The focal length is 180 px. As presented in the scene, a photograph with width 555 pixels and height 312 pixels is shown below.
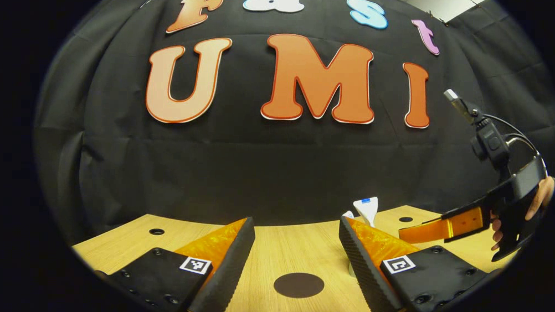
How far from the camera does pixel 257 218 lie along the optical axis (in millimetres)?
557

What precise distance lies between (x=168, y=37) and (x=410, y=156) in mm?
1086

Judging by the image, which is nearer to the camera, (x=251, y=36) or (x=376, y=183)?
(x=251, y=36)

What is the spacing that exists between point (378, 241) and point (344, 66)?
22.80 inches

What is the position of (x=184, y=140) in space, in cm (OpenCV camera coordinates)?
(-28.2, -4.7, 48.2)

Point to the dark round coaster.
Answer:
(298, 285)

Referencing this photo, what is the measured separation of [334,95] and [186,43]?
54.0 cm

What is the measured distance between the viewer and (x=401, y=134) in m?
0.56

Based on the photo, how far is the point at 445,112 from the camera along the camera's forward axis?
56.7 centimetres

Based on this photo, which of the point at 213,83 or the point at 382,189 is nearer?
the point at 213,83

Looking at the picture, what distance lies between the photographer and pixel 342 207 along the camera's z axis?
0.58 m

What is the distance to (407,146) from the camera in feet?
1.87

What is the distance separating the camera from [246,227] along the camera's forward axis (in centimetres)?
12.8

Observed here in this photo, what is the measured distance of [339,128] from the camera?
0.53m

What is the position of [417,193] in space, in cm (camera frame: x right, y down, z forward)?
(64.6, 21.8, 62.2)

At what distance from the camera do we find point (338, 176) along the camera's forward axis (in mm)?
558

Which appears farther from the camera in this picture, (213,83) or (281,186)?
(281,186)

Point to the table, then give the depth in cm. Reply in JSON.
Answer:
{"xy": [285, 244], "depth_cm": 47.4}

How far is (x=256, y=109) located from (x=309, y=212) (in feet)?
1.37
